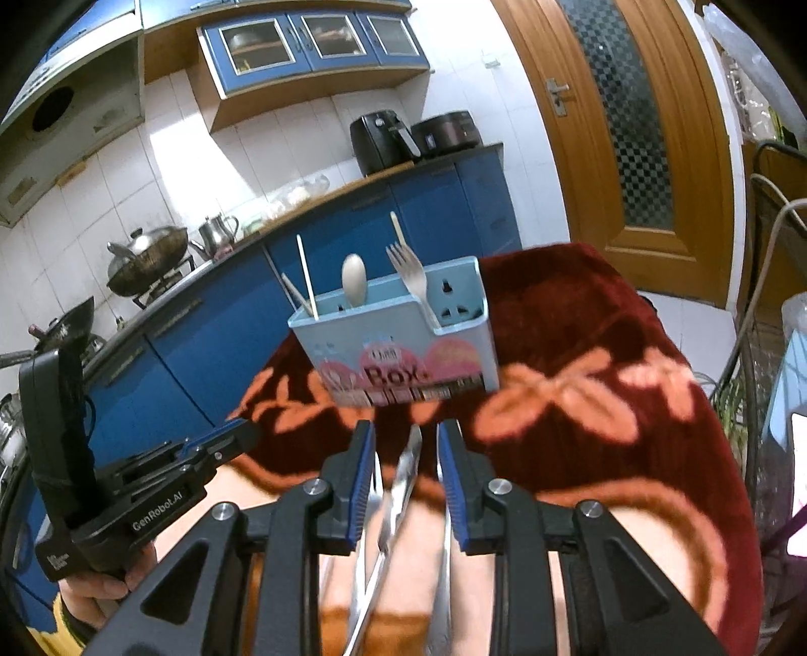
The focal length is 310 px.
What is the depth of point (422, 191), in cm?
101.4
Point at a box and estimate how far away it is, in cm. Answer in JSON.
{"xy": [373, 353], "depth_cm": 28.2}
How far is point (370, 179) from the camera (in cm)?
84.2
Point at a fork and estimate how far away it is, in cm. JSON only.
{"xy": [402, 256], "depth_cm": 28.3}
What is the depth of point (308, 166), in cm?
117.6
